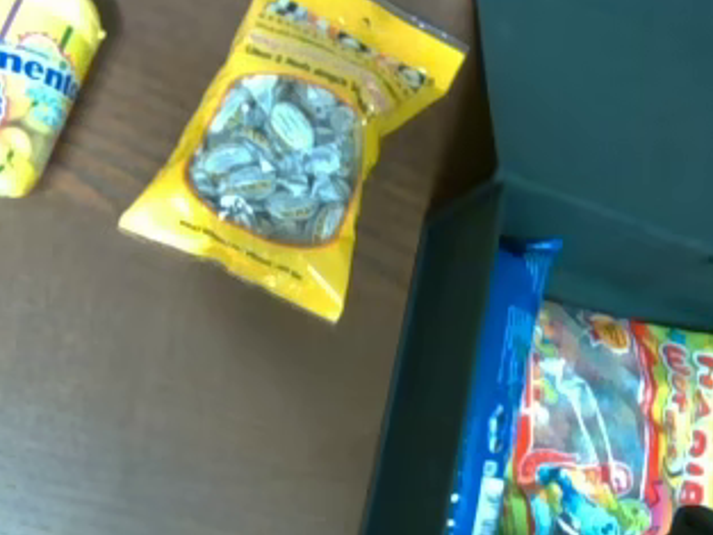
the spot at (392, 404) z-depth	37.8 cm
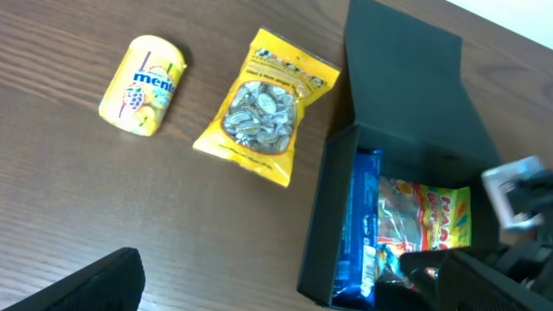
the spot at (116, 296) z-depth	8.5 cm
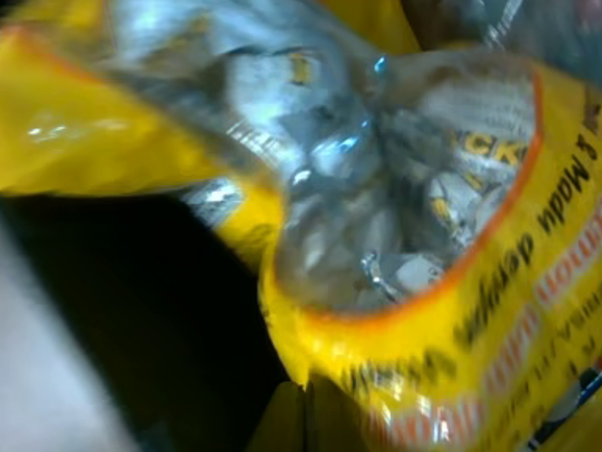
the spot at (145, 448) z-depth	8.5 cm
